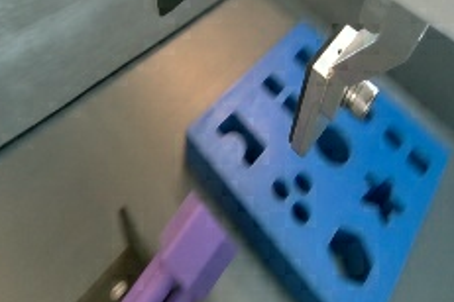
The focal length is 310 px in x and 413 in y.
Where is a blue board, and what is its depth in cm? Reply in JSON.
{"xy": [339, 224], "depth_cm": 30.9}
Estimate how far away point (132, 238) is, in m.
0.265
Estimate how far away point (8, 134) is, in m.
0.354
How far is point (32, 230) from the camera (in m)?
0.318
